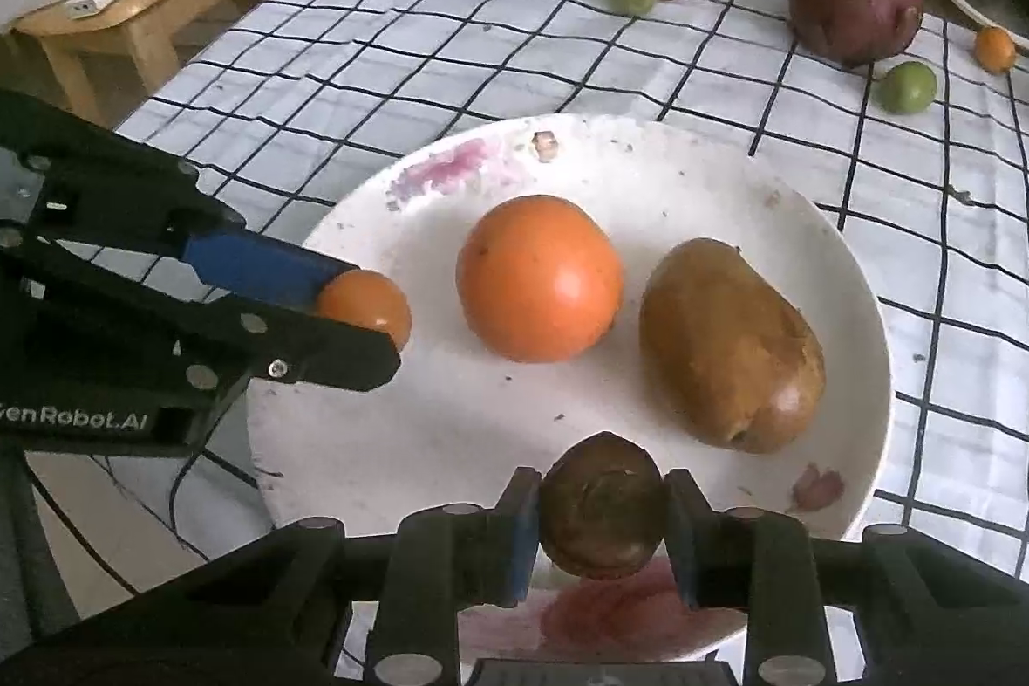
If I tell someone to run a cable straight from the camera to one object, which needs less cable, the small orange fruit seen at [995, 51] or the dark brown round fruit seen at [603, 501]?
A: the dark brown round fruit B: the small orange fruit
A
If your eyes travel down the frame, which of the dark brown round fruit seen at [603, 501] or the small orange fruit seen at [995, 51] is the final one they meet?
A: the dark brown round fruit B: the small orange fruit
A
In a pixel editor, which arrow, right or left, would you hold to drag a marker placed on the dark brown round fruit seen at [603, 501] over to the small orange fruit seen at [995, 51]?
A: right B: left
A
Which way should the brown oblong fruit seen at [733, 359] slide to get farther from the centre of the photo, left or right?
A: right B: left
A
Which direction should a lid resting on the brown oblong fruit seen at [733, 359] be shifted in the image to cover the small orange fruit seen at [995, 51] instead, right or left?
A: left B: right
B
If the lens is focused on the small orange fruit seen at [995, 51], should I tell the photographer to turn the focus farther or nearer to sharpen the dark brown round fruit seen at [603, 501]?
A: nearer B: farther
A
